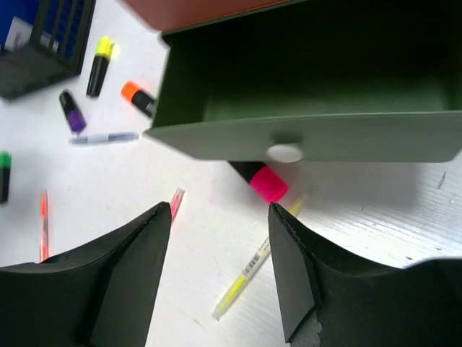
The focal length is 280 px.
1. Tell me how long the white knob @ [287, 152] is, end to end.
0.9 inches
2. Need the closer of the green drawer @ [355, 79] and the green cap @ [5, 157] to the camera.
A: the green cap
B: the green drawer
B
